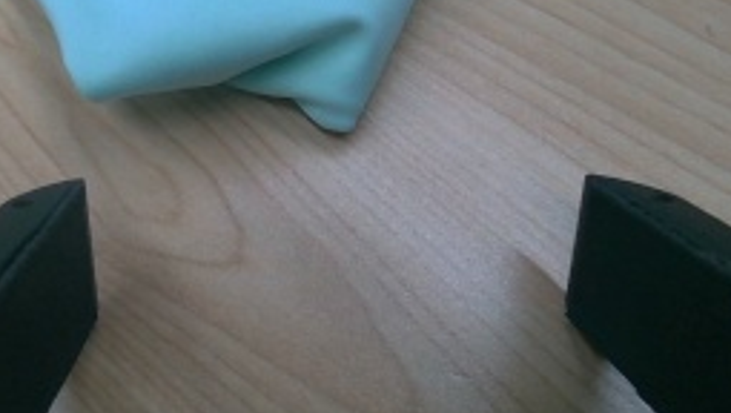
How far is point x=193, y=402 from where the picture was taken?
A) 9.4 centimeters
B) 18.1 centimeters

A) 9.4 centimeters

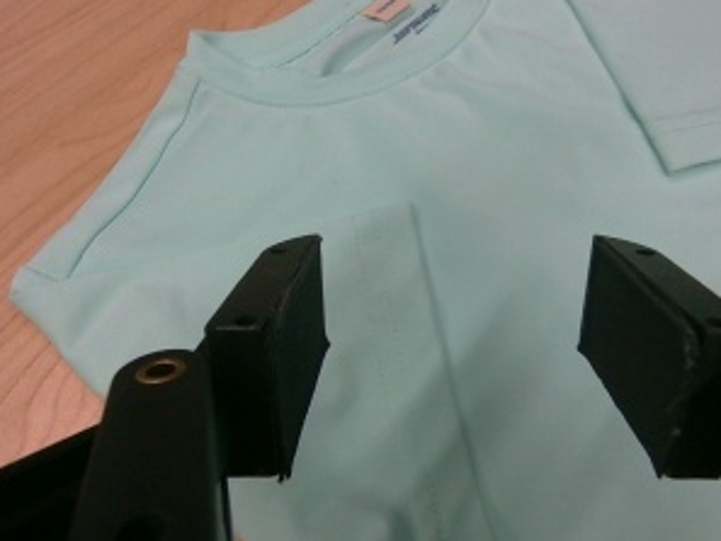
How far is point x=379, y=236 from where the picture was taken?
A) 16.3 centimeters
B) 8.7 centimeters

A) 16.3 centimeters

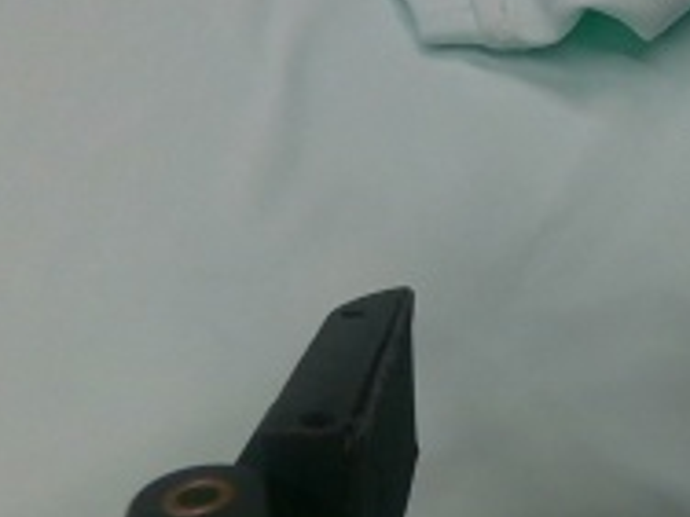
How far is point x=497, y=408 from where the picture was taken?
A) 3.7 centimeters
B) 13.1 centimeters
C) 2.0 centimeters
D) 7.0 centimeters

B) 13.1 centimeters

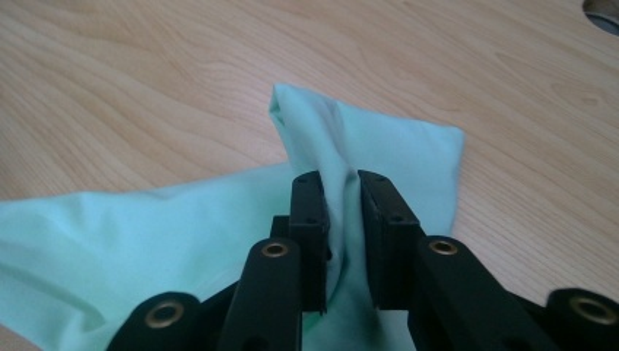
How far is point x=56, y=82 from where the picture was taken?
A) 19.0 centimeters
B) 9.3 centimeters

A) 19.0 centimeters

